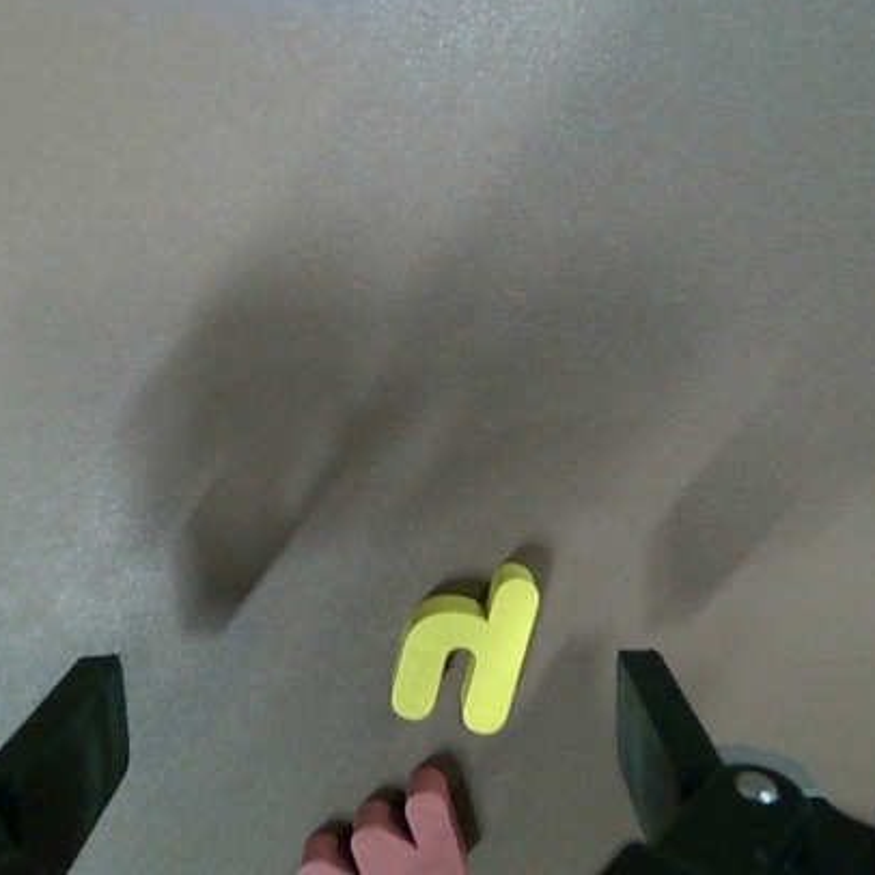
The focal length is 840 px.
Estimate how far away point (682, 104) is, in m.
0.147
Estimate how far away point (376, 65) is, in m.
0.146
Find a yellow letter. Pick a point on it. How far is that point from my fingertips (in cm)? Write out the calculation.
Where the fingertips would meet: pixel (371, 665), depth ≈ 16.4 cm
Yellow letter: pixel (449, 626), depth ≈ 15.8 cm
Ahead = object depth - fingertip depth = 15.8 - 16.4 = -0.6 cm
Right of the fingertips ≈ 1.5 cm
Down from the fingertips ≈ -0.9 cm
Straight-line distance = sqrt(ahead^2 + right^2 + down^2) = sqrt((-0.6)^2 + 1.5^2 + (-0.9)^2) = 1.8 cm
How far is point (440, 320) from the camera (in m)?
0.155
